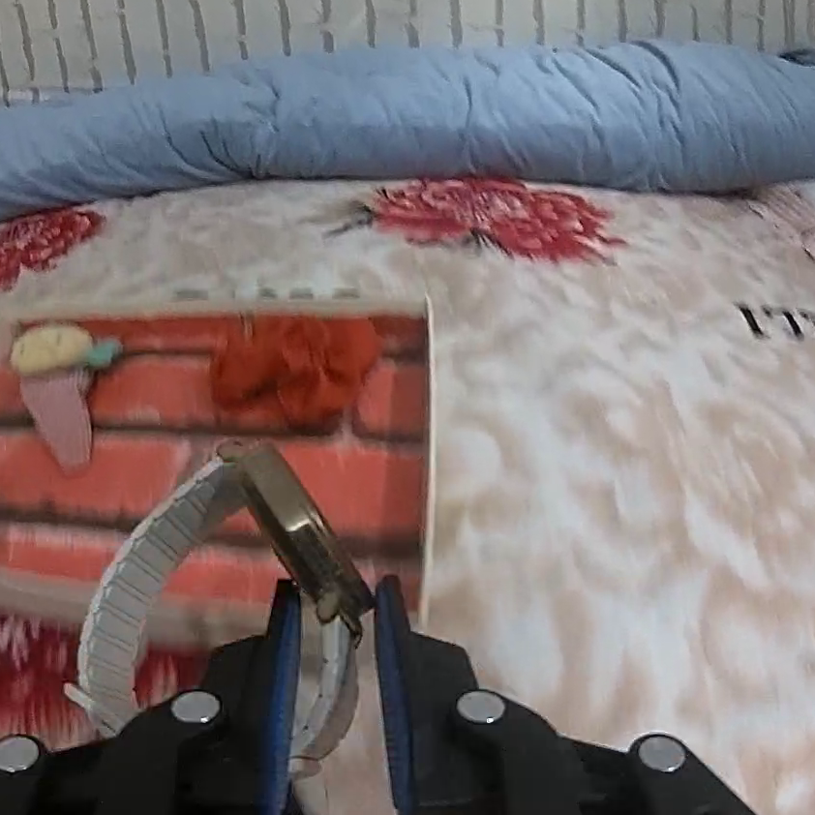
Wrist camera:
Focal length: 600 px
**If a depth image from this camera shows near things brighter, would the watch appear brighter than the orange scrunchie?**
yes

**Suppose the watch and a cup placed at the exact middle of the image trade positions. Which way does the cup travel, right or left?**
left

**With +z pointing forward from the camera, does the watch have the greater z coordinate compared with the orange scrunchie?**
no

